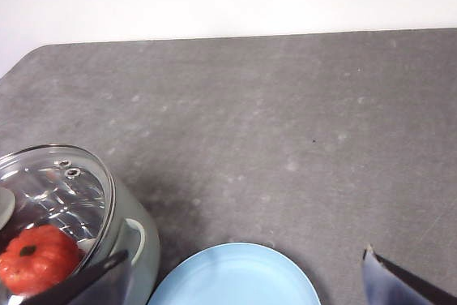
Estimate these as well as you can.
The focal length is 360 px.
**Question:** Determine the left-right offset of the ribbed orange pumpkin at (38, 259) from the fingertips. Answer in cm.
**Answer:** Left: 21.6 cm

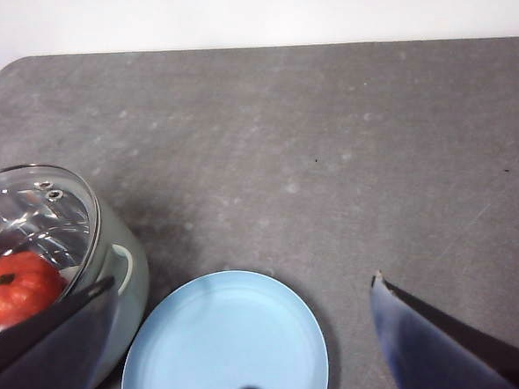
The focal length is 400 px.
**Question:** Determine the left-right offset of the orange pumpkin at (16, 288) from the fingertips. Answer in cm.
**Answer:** Left: 21.8 cm

